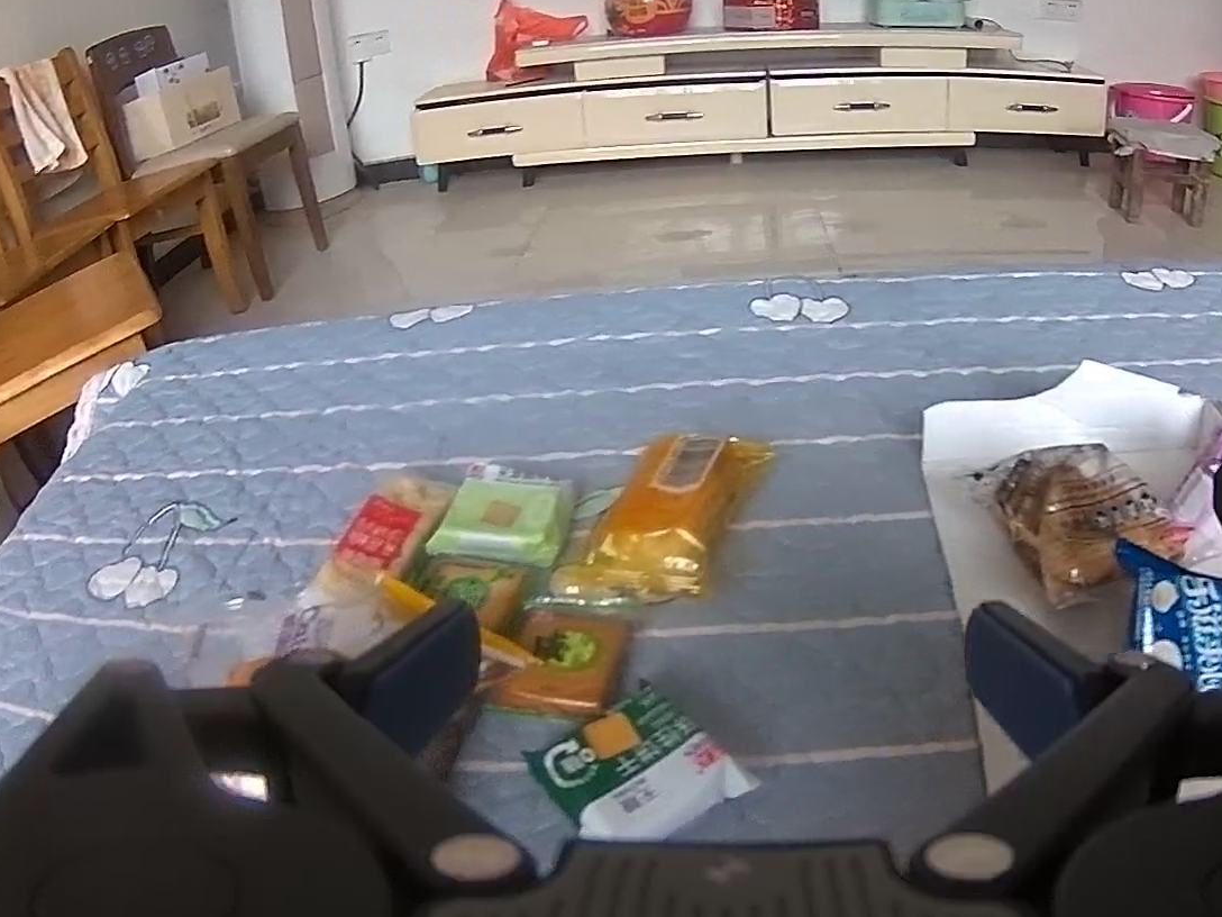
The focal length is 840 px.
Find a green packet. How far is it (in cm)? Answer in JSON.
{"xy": [639, 771], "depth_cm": 25.6}
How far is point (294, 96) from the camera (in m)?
2.28
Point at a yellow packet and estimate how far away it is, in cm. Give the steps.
Location: (658, 533)
Edges: (622, 492), (709, 555)
Apparent size = sqrt((709 - 622)^2 + (555 - 492)^2) = 107 px
True size: about 4.6 cm
Depth = focal length * true size / apparent size = 840 * 4.6 / 107 = 36.1 cm
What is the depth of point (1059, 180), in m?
2.45
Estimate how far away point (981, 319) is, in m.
0.56
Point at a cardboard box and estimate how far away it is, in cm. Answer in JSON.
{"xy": [197, 107], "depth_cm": 181.3}
